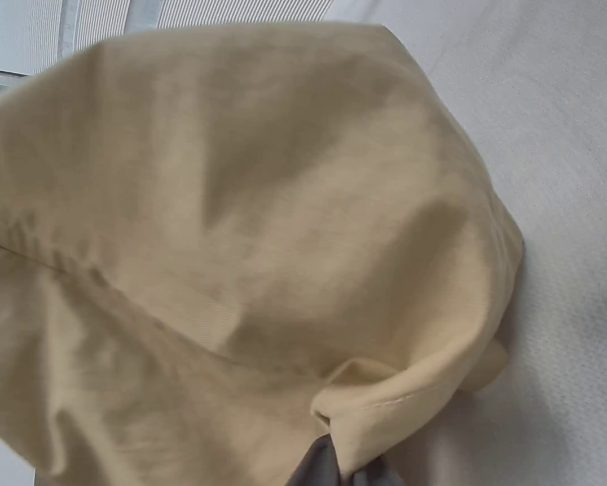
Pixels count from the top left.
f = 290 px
Query: Which is closest to the camera between pixel (511,174) and pixel (592,318)?
Result: pixel (592,318)
Query: what is distance of pixel (510,433) to the camera
Use centimetres. Just the number.
Result: 7.1
Query: At what distance from the camera does pixel (554,147) appear? Use centimetres. Just the number.
Result: 8.9
Query: distance from camera to pixel (460,483)? Use centimetres. Just the number.
Result: 7.8
Query: If I drew a straight line from pixel (570,371) to pixel (554,147), how long would it be? Use centimetres. Just the number.
Result: 8.5
Query: Based on this photo, what's the distance between pixel (592,318) and pixel (549,407)? Use centimetres. Just the number.
Result: 3.2
